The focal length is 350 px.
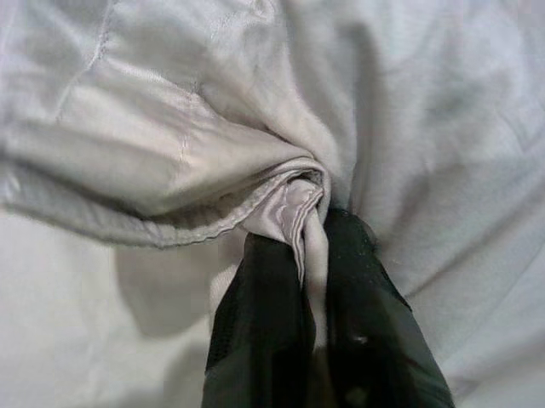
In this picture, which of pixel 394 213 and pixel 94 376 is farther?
pixel 94 376

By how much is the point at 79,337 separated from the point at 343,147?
0.142 m

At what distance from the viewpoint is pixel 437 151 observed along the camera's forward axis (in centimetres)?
7.8

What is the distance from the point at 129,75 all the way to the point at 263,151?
47 mm

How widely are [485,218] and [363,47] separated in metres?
0.048

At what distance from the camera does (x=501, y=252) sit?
0.258 ft

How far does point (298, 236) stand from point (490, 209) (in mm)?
44

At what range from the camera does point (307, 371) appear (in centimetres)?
6.2

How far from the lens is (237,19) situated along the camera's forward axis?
89 millimetres

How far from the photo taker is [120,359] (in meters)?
0.151

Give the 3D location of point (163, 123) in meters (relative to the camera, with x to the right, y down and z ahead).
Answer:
(-0.029, -0.021, 0.091)

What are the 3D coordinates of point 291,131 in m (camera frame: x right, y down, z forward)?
(0.004, -0.018, 0.086)

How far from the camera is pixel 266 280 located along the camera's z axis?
0.214ft

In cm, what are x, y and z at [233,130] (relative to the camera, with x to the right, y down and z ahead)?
(-1.0, -1.9, 8.8)

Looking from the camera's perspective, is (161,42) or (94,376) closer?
(161,42)

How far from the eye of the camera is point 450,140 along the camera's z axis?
77mm

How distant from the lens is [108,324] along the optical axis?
0.152 metres

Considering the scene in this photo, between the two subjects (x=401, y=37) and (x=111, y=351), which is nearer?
(x=401, y=37)

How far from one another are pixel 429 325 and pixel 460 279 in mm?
13

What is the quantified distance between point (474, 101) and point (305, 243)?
5.0 cm

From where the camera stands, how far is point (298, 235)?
0.071m
